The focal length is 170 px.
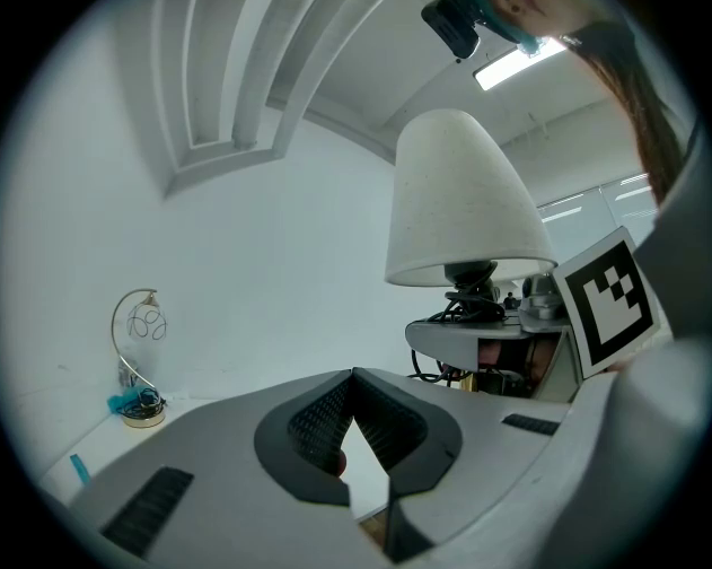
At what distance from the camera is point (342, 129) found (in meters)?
1.298

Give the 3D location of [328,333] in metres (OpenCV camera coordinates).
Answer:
(-0.131, 0.238, 0.801)

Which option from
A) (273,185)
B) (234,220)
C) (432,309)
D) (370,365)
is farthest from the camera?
(432,309)

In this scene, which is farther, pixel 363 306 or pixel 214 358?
pixel 363 306

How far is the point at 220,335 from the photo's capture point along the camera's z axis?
546mm

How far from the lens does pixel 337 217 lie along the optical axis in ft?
3.098

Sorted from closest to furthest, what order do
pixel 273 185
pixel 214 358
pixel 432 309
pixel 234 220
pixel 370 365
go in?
pixel 214 358, pixel 234 220, pixel 273 185, pixel 370 365, pixel 432 309

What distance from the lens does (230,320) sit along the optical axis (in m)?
0.578

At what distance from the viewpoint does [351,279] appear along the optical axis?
92.5cm

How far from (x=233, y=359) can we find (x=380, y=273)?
889 millimetres

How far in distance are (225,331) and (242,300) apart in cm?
13.9

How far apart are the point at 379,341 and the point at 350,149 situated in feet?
4.621

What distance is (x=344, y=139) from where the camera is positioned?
1112 mm

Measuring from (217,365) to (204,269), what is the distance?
38.1cm

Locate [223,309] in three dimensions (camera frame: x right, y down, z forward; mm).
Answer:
(-519, 100, 570)

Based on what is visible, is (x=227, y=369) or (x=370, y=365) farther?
(x=370, y=365)

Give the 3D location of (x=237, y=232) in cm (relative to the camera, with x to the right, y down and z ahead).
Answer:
(-51.7, -22.9, 63.9)

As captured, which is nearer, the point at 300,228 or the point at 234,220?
the point at 234,220

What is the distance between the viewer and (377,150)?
133.8 centimetres

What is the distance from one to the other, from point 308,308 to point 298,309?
0.158 feet

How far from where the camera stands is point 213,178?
593 mm

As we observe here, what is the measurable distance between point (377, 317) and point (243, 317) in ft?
2.269

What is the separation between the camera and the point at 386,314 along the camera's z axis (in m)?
1.024
